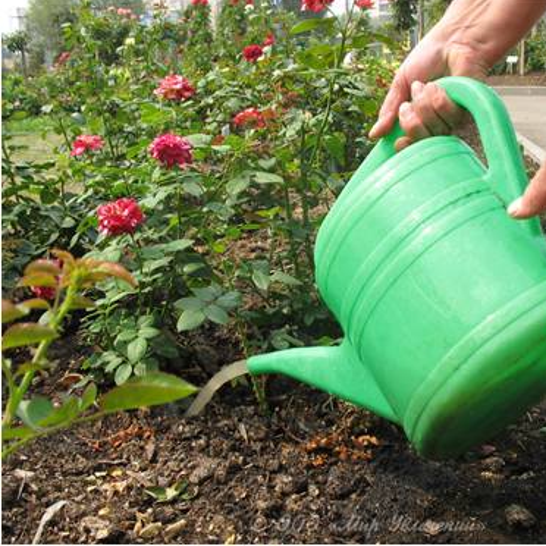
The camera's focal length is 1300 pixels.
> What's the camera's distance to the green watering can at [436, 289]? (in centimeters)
109.2 centimeters
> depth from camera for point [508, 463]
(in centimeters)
136.6 centimeters
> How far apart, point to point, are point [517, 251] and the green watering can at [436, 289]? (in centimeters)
7.5 centimeters
